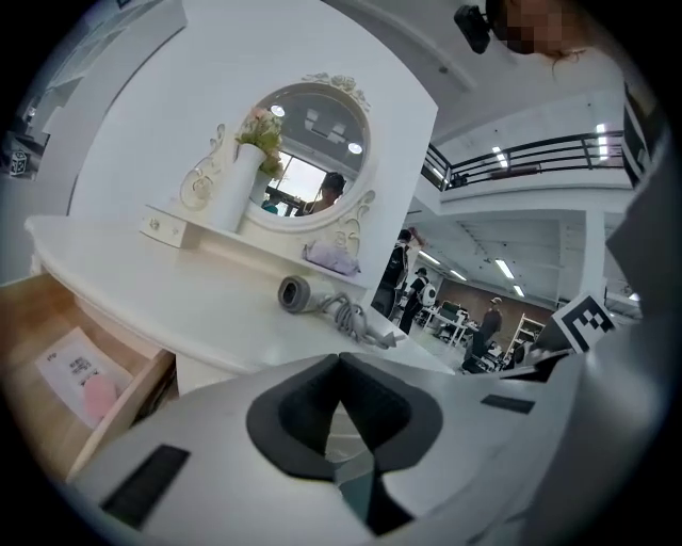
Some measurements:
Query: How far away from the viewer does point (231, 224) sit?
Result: 37.2 cm
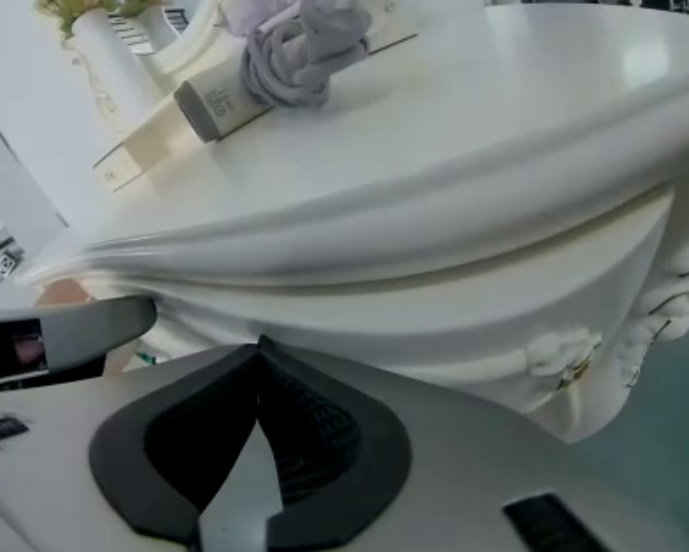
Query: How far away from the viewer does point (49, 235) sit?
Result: 73.6 cm
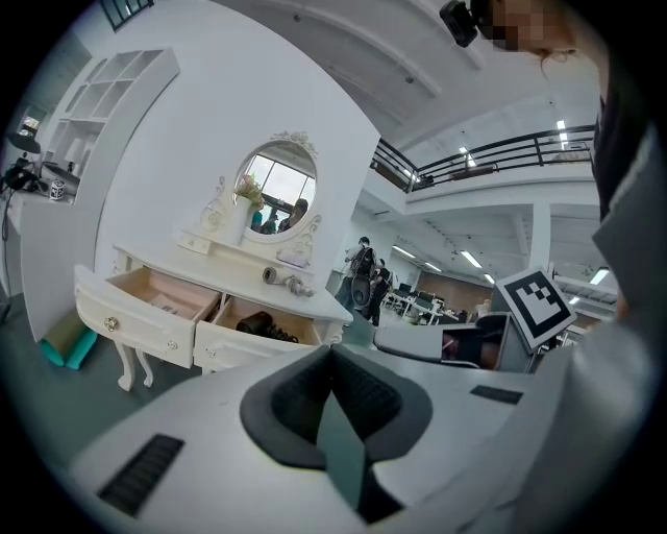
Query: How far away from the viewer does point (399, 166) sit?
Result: 316.1 cm
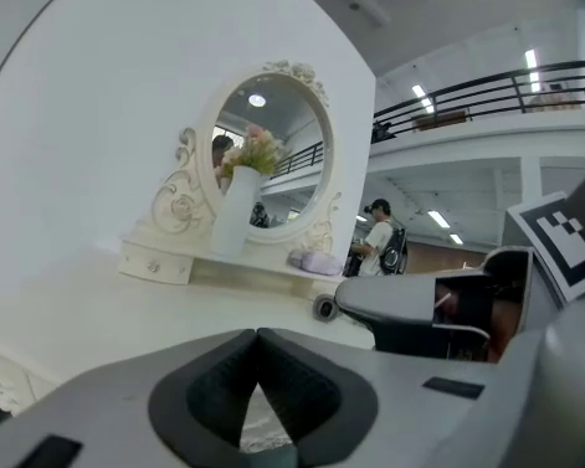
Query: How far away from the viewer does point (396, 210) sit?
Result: 493.0 cm
